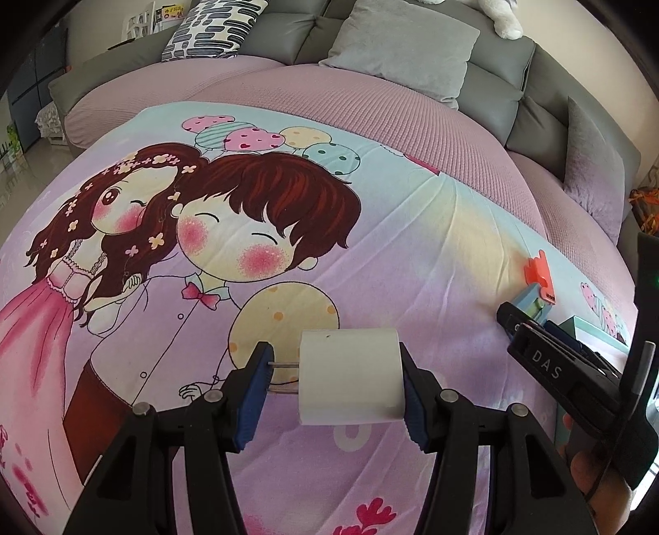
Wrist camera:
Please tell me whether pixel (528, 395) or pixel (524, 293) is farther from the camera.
pixel (524, 293)
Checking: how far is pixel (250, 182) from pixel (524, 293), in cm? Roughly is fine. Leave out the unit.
26
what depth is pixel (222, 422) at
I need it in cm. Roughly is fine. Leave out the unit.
7
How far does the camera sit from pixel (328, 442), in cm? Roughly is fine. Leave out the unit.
11
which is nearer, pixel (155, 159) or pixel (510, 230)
pixel (155, 159)
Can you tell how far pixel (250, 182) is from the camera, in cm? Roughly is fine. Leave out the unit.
19
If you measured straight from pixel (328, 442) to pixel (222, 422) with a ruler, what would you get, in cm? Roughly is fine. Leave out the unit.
7
